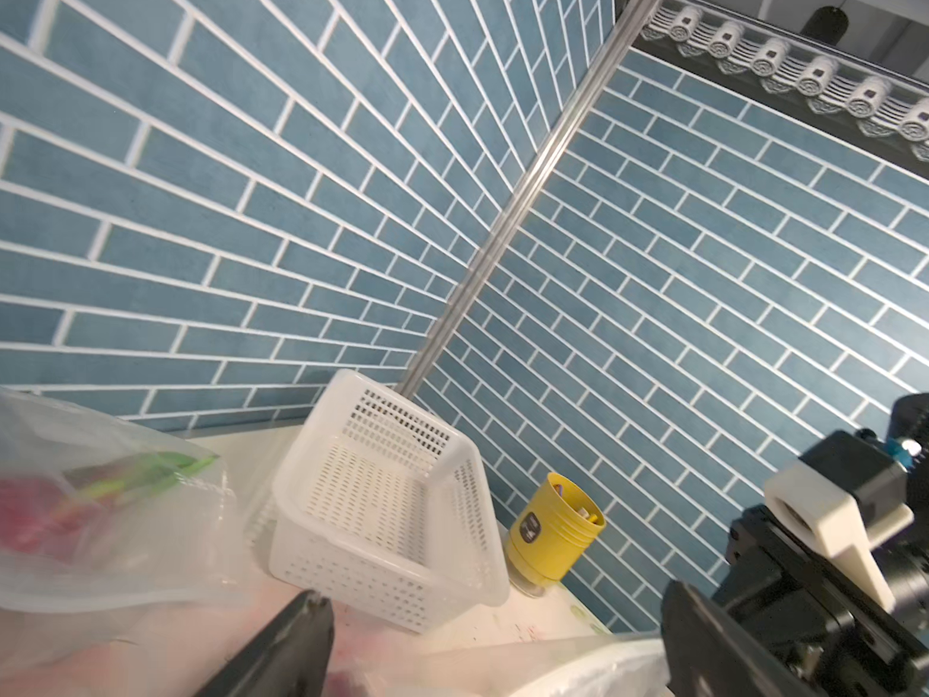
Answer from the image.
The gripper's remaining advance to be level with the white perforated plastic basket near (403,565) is 19.4 centimeters.
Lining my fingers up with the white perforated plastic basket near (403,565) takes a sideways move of 8.6 centimeters left.
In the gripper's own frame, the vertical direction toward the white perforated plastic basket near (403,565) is down.
